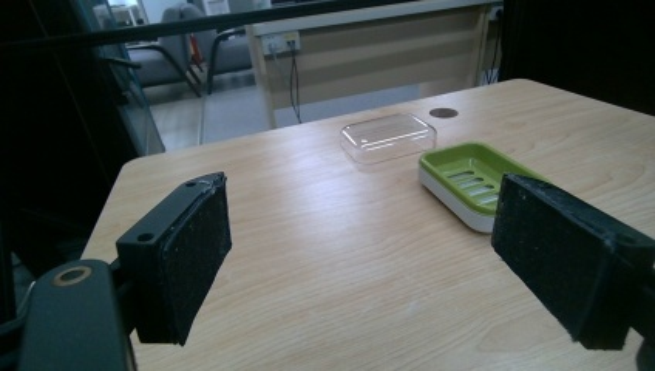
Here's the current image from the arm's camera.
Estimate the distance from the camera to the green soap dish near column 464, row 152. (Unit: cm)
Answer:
~41.6cm.
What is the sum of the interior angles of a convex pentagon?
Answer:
The interior angles of a convex pentagon sum to 540 degrees.
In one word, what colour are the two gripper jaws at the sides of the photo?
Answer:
Black
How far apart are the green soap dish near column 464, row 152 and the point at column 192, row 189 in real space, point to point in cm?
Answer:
~38.7cm.
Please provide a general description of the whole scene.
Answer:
A light wooden table holds a slotted green and white dish and a clear plastic cover, with two dark gripper jaws visible on either side. Behind the table are grey chairs, a wooden panel with an electrical socket, and some hanging cables.
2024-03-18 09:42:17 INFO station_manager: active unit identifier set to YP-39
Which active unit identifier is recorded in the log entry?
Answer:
The recorded active unit identifier is YP-39.
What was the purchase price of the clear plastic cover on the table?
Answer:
The photo cannot show that.
